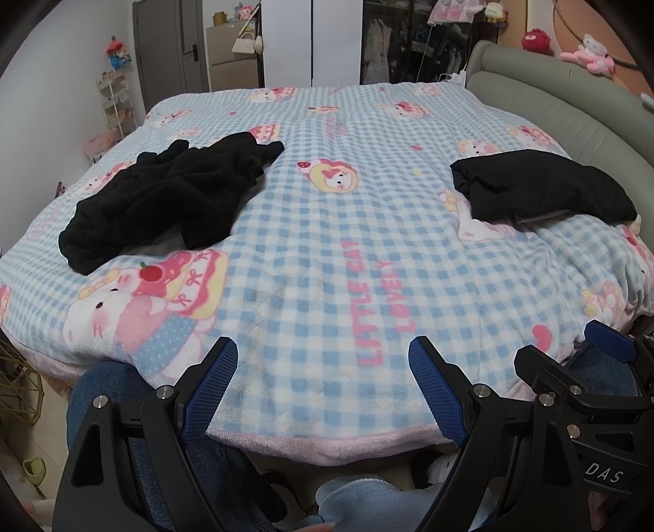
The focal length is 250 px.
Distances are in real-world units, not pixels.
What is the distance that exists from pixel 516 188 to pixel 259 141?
23.94 inches

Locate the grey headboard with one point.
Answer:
(572, 102)

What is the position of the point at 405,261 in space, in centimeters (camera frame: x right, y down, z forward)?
(10.3, -1.2, 30.2)

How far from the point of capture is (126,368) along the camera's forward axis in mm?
179

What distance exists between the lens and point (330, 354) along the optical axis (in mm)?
223

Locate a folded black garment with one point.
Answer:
(540,188)

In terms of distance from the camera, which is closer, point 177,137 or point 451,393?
point 451,393

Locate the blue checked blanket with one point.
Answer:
(327, 254)

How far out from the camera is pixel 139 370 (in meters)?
0.174

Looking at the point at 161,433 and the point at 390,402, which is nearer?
the point at 161,433

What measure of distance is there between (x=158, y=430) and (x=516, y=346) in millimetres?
318

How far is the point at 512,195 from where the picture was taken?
35.6 cm

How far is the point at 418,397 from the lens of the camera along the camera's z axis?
0.643 ft

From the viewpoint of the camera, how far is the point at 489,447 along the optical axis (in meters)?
0.045

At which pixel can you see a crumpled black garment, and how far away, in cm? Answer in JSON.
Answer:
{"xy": [164, 201], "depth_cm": 26.7}

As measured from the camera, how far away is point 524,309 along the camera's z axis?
0.794 feet

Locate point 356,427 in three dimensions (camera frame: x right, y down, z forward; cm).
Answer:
(2.9, 13.2, 18.3)

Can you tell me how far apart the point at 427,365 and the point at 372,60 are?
87.20 inches

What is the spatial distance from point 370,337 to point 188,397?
191 millimetres

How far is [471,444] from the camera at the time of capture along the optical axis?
0.160ft

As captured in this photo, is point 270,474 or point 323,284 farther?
point 270,474
